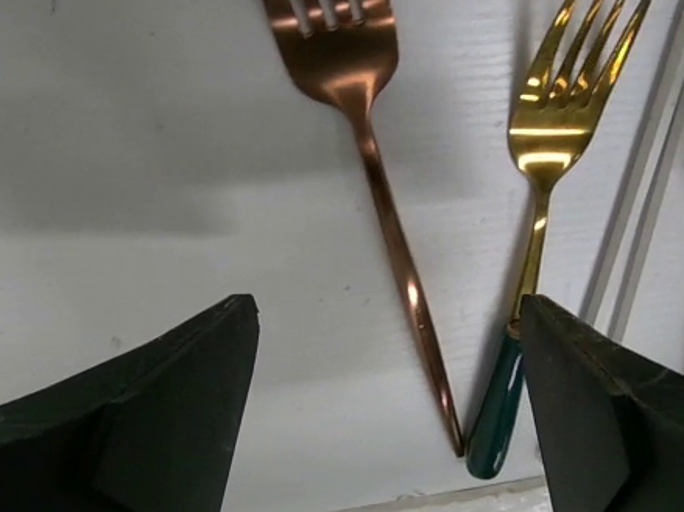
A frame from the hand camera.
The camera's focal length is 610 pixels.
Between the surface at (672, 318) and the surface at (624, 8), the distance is 11.6 cm.
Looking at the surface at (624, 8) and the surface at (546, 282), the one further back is the surface at (546, 282).
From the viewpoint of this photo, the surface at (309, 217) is 16.6 cm away.
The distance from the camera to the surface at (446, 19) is 13.4 cm.
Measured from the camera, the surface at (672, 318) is 20.1 cm away.
